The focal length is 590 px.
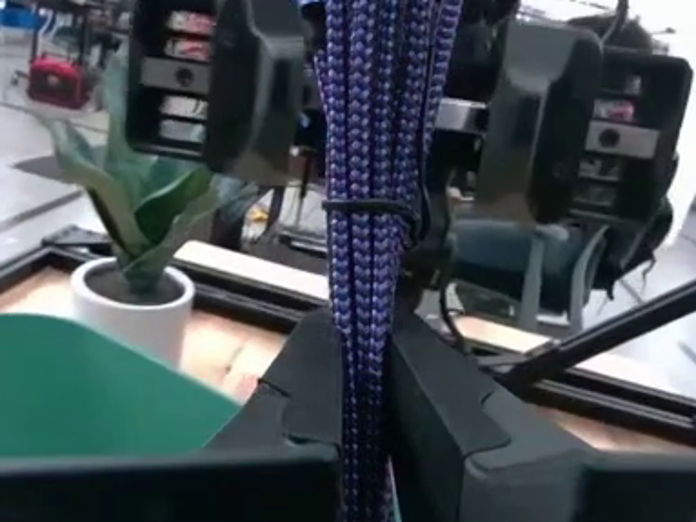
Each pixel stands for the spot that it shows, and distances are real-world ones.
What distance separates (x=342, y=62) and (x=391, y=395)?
5.0 centimetres

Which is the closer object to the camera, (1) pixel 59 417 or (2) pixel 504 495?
(2) pixel 504 495

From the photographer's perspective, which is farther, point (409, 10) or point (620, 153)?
point (620, 153)

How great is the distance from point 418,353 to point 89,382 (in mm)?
275

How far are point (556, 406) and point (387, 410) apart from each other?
0.567 m

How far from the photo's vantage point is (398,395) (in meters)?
0.084

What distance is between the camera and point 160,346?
45.7 centimetres

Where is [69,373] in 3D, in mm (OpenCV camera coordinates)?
(-150, 61, 311)

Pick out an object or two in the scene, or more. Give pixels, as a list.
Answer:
- thin dark tie (362, 208)

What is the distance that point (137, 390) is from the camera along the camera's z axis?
30.1 cm

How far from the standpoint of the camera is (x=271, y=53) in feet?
0.529

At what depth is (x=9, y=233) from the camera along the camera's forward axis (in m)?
2.573

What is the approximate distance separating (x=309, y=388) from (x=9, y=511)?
0.043 meters

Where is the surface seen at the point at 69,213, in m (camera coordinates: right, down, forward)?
(-1.431, -0.242, 2.944)

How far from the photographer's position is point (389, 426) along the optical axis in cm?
8.9

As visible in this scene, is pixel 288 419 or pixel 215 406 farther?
pixel 215 406

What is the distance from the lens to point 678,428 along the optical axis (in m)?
0.601

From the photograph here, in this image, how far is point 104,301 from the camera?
1.423 feet
